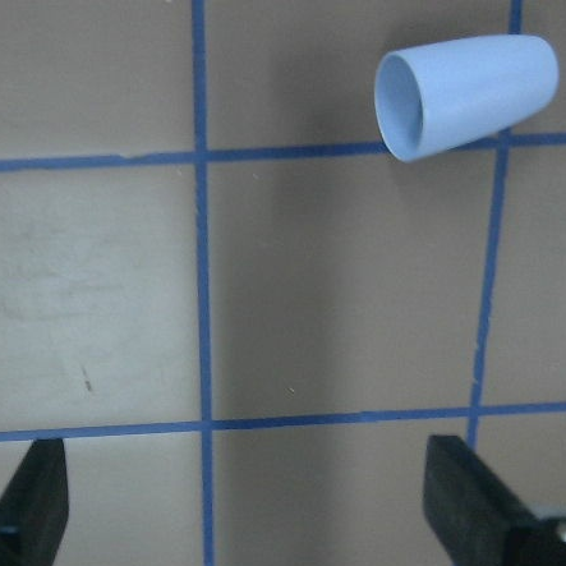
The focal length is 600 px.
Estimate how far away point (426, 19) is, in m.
0.453
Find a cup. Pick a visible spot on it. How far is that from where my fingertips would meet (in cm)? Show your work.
Where the fingertips would meet: at (245, 449), depth: about 15.9 cm
Cup: at (445, 95), depth: about 39.5 cm
Forward = object depth - fingertip depth = 39.5 - 15.9 = 23.6 cm
Right of the fingertips: about 14.9 cm
Down from the fingertips: about -17.7 cm
Straight-line distance = sqrt(forward^2 + right^2 + down^2) = sqrt(23.6^2 + 14.9^2 + (-17.7)^2) = 33.0 cm
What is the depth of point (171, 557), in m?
0.567
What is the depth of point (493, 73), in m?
0.399
